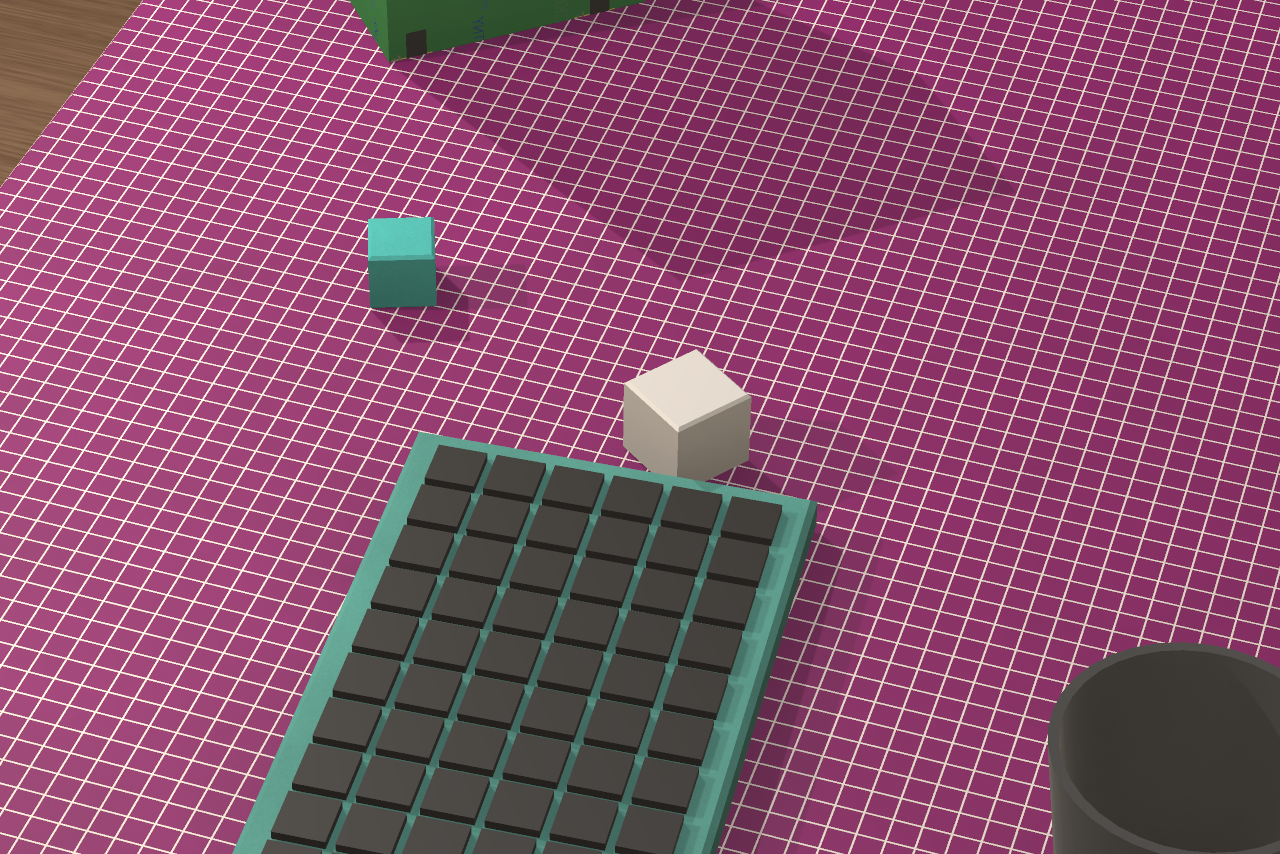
[request] Estimate the distance between the camera and the cube at (x=402, y=262).
[reply] ~1.162 m
[request] Depth estimate for the spot at (x=718, y=594), please.
[reply] ~1.050 m
[request] depth of the spot at (x=764, y=634)
[reply] ~1.042 m
[request] Where along the depth axis is the spot at (x=1090, y=672), counting from the camera?
[reply] ~0.924 m
[request] From the viewpoint of this shot, is the spot at (x=873, y=541) under 2 m away?
[reply] yes
[request] How far from the camera would you say the spot at (x=731, y=679) is?
[reply] ~1.028 m
[request] Now find how far the spot at (x=731, y=679) is from the cube at (x=402, y=262).
[reply] ~0.215 m
